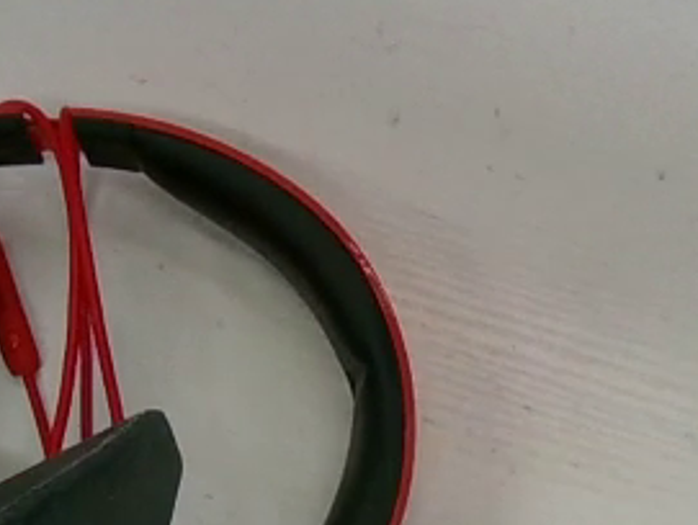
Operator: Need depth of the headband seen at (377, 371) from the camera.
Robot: around 0.271 m
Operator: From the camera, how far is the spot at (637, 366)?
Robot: around 0.290 m
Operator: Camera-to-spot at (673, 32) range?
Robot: around 0.309 m
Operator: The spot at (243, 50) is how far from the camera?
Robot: around 0.317 m
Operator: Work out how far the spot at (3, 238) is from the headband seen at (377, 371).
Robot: around 0.120 m
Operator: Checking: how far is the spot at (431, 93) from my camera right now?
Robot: around 0.310 m
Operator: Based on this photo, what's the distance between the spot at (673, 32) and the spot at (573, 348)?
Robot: around 0.105 m
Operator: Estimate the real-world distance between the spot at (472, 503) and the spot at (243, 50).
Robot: around 0.152 m
